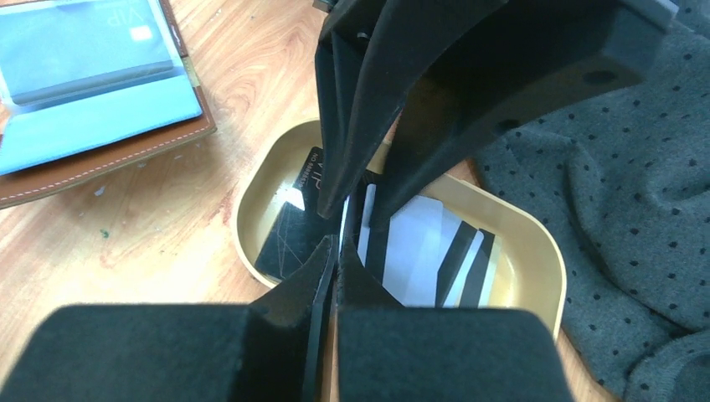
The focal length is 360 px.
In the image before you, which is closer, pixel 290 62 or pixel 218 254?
pixel 218 254

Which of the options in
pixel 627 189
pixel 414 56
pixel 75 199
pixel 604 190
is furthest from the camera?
pixel 604 190

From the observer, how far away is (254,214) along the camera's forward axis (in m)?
0.214

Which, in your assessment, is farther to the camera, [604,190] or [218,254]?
[604,190]

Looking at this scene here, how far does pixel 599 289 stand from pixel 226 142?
273 millimetres

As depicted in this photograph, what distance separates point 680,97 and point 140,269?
1.203ft

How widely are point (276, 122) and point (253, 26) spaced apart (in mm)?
79

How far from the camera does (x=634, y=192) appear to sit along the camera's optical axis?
222mm

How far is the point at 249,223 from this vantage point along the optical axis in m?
0.209

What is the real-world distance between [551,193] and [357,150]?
0.645ft

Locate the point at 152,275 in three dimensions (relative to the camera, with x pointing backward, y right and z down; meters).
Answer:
(-0.202, -0.112, 0.043)

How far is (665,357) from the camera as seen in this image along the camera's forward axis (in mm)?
227

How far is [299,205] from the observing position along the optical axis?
0.725 feet

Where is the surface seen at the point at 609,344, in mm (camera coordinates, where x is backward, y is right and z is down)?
(-233, 168, 95)

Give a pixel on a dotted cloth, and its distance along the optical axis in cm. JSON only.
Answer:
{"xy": [603, 167], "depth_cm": 26.5}

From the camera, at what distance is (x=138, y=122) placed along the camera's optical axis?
0.182 m

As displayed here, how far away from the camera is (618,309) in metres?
0.238

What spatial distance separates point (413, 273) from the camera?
22.5cm
